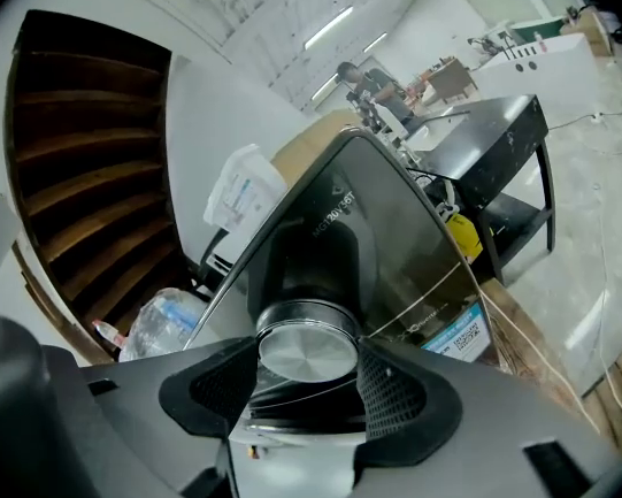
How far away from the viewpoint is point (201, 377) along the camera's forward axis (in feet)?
0.148

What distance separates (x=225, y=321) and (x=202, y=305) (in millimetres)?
861

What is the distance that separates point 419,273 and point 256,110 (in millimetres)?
1696

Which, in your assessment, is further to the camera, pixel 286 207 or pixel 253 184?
pixel 253 184

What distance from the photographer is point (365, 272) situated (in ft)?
0.278

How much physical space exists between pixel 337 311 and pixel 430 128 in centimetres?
121.4

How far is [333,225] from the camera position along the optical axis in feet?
0.252

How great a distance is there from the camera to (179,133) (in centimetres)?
113.4

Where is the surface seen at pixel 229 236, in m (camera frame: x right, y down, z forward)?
(-0.543, -0.087, 1.086)

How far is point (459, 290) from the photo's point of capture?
0.088 m

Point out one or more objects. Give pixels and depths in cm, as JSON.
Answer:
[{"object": "washing machine", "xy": [389, 239], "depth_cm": 7.8}]

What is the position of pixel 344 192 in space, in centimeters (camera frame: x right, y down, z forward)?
(1.4, -2.4, 7.1)

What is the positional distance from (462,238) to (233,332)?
1.032 meters

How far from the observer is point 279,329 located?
0.261ft

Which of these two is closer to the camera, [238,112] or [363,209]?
[363,209]

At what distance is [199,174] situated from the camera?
4.295 ft

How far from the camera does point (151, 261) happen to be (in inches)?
49.24

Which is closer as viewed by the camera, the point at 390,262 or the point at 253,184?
the point at 390,262
